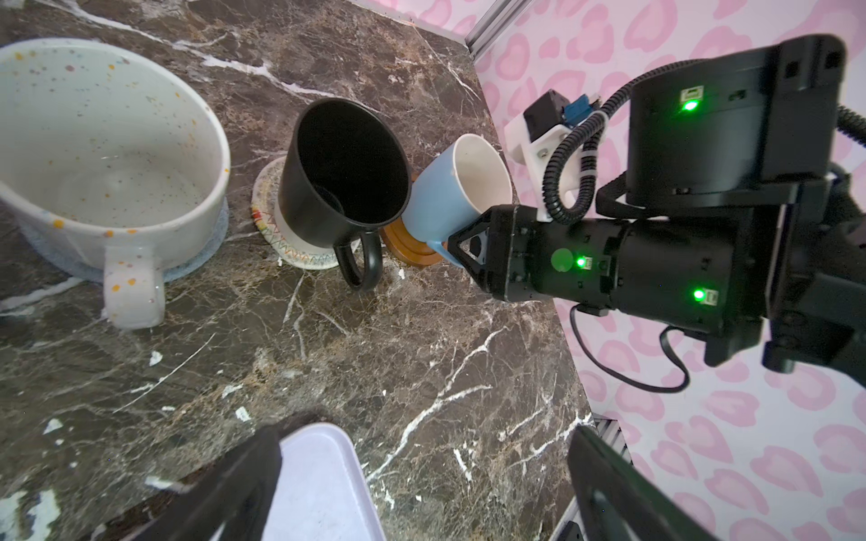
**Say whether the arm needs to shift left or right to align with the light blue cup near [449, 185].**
Right.

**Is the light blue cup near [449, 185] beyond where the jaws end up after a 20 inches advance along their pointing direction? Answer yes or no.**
No.

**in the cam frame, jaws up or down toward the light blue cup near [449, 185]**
Up.

